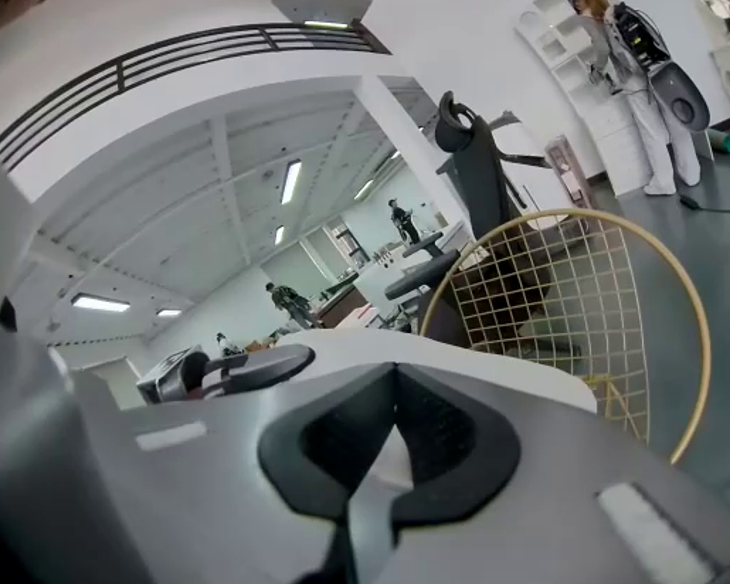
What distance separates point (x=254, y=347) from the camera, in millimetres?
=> 5113 mm
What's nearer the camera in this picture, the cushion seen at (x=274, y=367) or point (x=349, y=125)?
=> the cushion seen at (x=274, y=367)
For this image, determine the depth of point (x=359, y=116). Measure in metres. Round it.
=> 2.43 m
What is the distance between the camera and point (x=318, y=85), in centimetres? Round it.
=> 145 cm
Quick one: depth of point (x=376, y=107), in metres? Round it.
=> 1.72 m
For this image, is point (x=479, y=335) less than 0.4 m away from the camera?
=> nope
